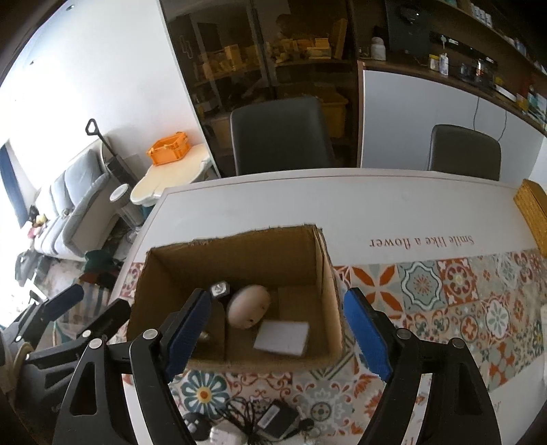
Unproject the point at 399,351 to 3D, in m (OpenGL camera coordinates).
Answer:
(0.047, -0.044, -0.061)

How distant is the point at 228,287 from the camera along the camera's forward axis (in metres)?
0.292

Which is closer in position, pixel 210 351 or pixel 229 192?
pixel 210 351

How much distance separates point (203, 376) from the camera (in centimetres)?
27.5

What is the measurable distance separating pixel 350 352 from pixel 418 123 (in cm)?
100.6

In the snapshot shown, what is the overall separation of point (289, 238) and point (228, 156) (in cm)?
111.6

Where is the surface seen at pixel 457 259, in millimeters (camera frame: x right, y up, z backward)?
(371, -50, -312)

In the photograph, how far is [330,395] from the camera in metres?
0.233

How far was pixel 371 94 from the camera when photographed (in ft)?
2.248

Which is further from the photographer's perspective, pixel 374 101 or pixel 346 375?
pixel 374 101

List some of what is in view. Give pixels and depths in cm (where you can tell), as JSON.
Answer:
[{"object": "worktop", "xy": [393, 209], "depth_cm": 42.4}, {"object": "printed tile-pattern mat", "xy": [455, 301]}, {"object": "cardboard box", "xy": [239, 260], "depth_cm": 27.6}]

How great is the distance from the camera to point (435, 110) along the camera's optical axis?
25.17 inches

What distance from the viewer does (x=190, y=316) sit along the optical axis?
0.085 metres

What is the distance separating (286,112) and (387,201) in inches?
20.92

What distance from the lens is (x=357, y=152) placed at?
1012 millimetres

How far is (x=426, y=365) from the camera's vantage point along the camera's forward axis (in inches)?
2.22

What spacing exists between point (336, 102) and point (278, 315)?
105.1cm

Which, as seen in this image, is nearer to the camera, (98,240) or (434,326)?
(434,326)
